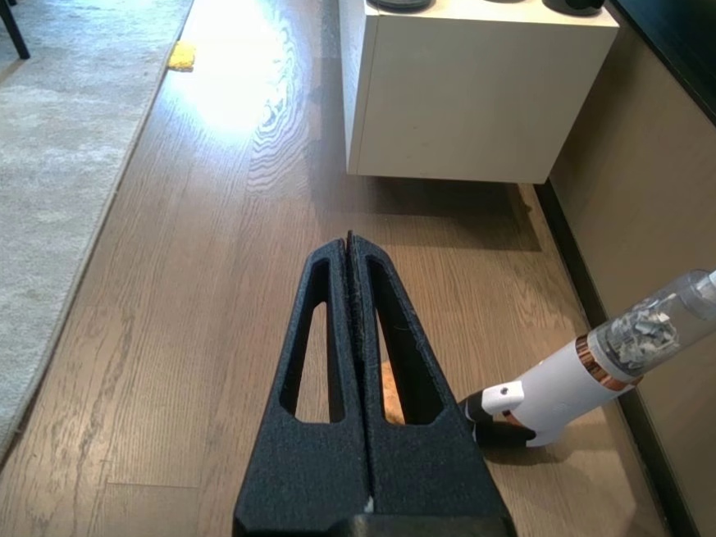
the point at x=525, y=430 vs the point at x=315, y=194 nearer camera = the point at x=525, y=430
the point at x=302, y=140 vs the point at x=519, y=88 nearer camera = the point at x=519, y=88
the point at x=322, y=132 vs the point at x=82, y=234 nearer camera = the point at x=82, y=234
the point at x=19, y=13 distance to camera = 149.8 cm
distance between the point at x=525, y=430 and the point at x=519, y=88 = 53.4 cm
